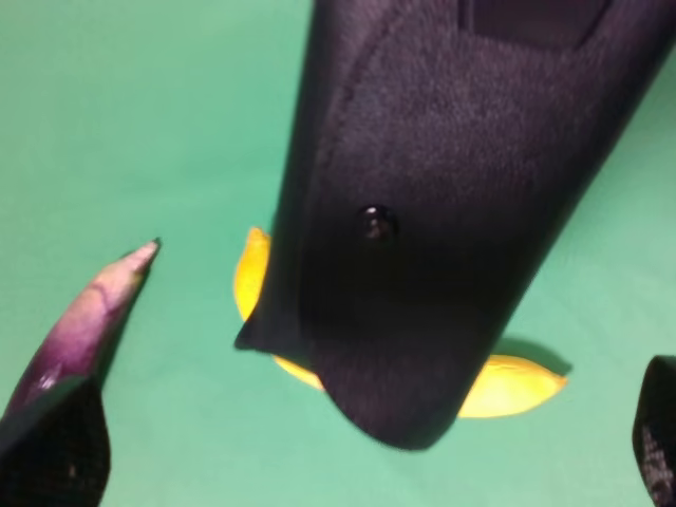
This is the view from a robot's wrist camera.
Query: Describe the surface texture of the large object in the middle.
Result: It has a finely grained, leather-like surface.
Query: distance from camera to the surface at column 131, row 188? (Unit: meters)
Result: Around 0.348 metres.
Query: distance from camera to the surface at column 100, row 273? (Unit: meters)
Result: Around 0.338 metres.
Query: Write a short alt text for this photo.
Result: A black leather-like case lies over a yellow banana-shaped object on a green surface, with a tapered purple object to the left and dark gripper tips at the lower edges.
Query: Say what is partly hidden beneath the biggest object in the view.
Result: A curved yellow object, resembling a toy banana, is partly hidden beneath the large black object.
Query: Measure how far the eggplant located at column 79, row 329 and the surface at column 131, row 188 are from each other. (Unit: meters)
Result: Around 0.078 metres.
